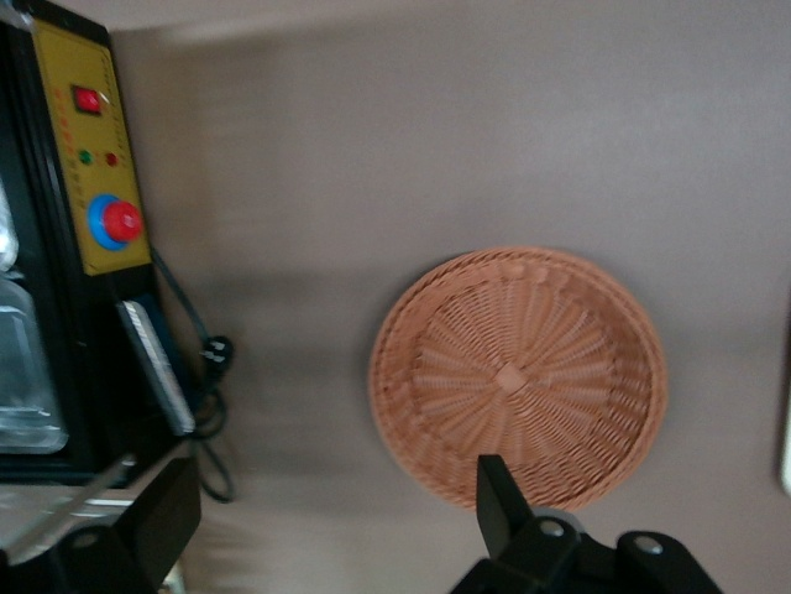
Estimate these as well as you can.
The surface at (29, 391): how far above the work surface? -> 11.3 centimeters
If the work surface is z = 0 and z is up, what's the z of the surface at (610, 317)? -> 3.2 centimeters
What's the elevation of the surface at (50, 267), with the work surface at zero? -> 13.7 centimeters
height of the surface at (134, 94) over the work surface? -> 0.0 centimeters
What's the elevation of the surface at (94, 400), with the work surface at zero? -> 13.2 centimeters
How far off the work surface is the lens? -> 51.6 centimeters
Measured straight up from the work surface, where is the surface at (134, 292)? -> 5.1 centimeters
